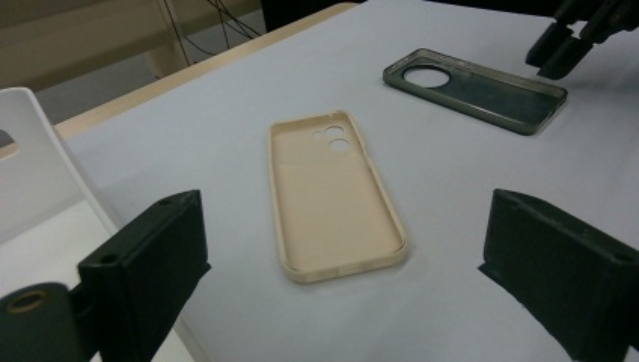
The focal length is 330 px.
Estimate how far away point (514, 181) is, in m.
0.246
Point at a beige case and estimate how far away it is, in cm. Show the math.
Position in the image: (339, 231)
Edges: (274, 206), (382, 185)
Size in the image = √((382 - 274)² + (206 - 185)²) = 110 px
Physical size ≈ 8.3 cm
Distance from the camera = focal length × physical size / size in the image = 330 × 8.3 / 110 = 24.9 cm
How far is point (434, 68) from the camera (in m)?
0.385
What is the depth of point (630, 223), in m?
0.210
